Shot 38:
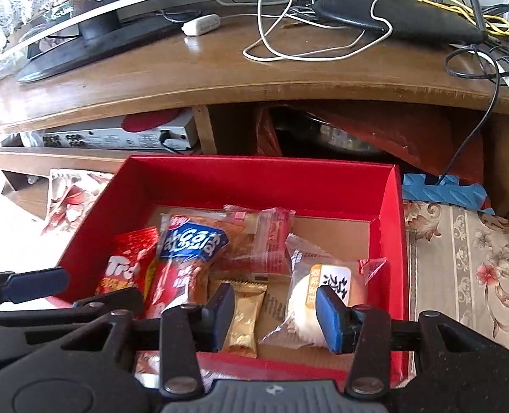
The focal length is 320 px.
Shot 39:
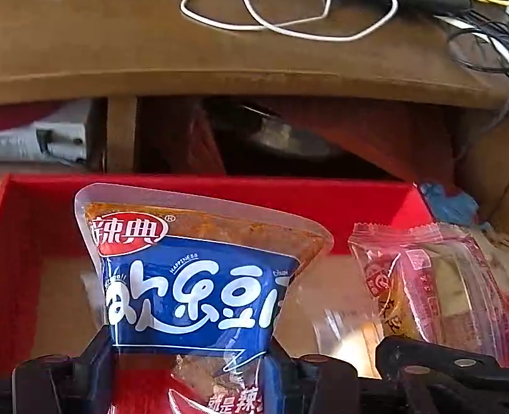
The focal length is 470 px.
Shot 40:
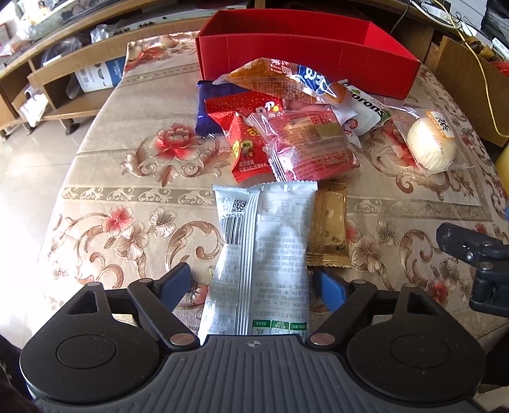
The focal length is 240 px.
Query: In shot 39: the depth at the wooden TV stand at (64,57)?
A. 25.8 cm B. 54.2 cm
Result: A
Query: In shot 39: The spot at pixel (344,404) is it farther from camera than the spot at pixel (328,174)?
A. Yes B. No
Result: B
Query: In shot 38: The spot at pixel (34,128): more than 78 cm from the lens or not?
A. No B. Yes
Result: A
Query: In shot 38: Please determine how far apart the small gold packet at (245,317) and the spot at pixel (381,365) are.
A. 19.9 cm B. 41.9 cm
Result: A
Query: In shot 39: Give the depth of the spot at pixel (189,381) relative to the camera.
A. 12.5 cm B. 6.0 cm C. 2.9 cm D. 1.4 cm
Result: A
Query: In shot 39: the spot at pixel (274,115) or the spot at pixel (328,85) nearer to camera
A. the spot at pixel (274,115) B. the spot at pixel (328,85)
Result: B
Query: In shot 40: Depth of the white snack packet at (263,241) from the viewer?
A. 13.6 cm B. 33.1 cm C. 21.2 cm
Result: A
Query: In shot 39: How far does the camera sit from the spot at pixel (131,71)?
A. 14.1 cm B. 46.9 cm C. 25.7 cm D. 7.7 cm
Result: C
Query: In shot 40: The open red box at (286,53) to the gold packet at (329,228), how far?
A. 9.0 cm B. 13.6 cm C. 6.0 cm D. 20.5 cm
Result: D
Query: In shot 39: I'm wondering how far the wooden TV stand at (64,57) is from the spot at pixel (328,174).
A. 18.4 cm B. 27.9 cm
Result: B
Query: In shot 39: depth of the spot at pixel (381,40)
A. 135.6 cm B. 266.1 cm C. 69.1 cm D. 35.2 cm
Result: D
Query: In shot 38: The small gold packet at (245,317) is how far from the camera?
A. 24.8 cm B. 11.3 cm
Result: A
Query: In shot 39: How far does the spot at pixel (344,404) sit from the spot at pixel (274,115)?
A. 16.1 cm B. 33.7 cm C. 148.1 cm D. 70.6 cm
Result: B
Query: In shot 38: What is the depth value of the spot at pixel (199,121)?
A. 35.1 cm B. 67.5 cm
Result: A
